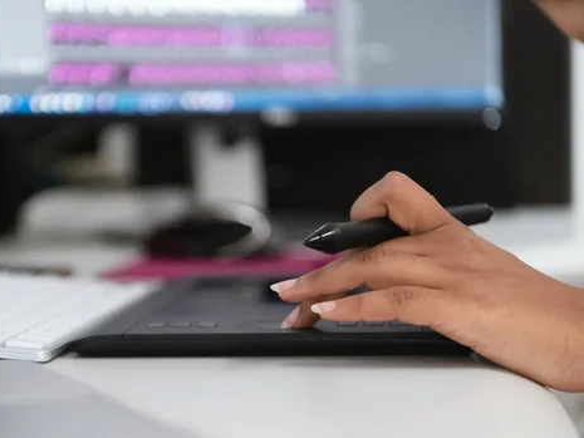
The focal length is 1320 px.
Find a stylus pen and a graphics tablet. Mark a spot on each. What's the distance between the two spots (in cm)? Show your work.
Stylus pen: at (382, 229), depth: about 85.4 cm
Graphics tablet: at (246, 326), depth: about 88.3 cm
Offset across the image: about 10.9 cm
Depth offset = 88.3 - 85.4 = 2.9 cm
Straight-line distance = sqrt(offset across the image^2 + depth offset^2) = sqrt(10.9^2 + 2.9^2) = 11.3 cm
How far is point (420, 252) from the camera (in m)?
0.851
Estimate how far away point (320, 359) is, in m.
0.844
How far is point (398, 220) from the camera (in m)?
0.859
